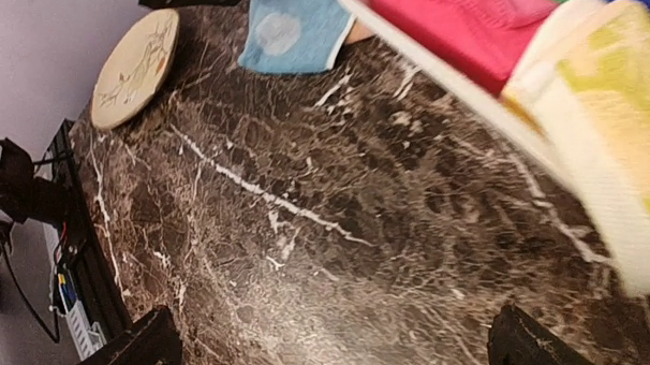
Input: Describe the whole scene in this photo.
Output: A dark brown marble-patterned surface with pale veins fills most of the view. A round cream-coloured item with thin line markings and a blue cloth with a pale dot are near the top, and a white-edged container with pink-red and yellow-and-white fabrics is at the upper right. Black equipment with wires is at the left edge, and dark gripper tips show at the bottom.
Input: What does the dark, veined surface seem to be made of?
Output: Marble or marble-look stone
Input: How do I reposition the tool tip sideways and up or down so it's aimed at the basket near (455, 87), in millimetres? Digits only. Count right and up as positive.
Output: (63, 36)
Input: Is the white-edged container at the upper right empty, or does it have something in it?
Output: It has colourful fabrics in it.
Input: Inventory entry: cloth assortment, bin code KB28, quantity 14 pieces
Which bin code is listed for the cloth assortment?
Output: The bin code listed is KB28.
